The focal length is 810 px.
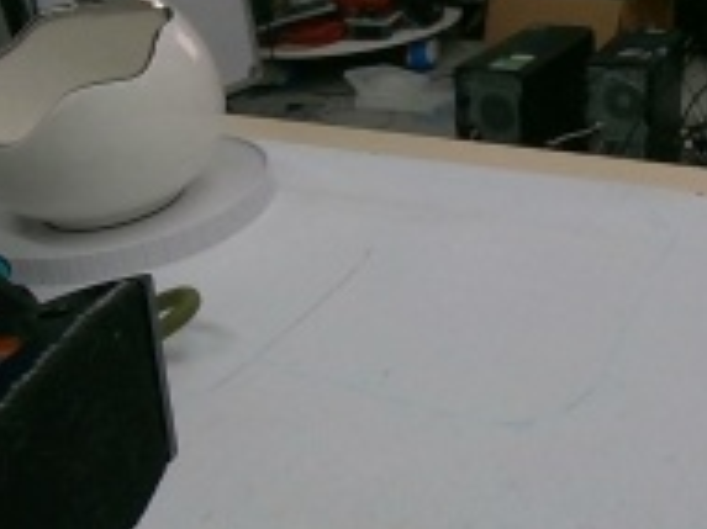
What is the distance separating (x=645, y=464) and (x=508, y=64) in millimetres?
1531

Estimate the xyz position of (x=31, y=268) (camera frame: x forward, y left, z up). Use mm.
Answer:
(410, 152, -2)

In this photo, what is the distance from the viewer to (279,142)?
0.604m

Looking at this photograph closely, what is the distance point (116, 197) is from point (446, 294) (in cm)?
16.8

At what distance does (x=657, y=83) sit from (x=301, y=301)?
1541 millimetres

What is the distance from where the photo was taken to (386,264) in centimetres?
38.0

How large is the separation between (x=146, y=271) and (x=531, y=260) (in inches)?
7.37

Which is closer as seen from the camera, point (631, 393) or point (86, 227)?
point (631, 393)

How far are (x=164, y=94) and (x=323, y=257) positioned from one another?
0.105 metres

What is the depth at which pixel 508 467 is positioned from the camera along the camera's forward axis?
25.2 cm

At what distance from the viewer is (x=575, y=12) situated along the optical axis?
2419 mm

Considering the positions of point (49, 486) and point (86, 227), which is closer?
point (49, 486)

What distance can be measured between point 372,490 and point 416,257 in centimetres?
15.1

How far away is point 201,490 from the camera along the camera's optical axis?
10.53 inches

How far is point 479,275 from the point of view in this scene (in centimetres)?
35.8

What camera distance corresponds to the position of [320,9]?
301.2cm

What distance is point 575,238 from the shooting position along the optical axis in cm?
37.5

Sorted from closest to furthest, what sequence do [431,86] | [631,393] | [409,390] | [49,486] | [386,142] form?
[49,486]
[631,393]
[409,390]
[386,142]
[431,86]

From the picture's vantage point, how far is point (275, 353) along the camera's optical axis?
1.083 feet

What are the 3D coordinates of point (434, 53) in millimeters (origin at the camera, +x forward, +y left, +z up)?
(3045, -315, 799)

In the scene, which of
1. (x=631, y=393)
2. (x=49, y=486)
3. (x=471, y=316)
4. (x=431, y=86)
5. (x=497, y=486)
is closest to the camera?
(x=49, y=486)

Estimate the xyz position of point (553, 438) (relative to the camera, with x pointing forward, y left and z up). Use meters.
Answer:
(0.261, -0.067, -0.058)

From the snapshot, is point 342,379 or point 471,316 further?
point 471,316
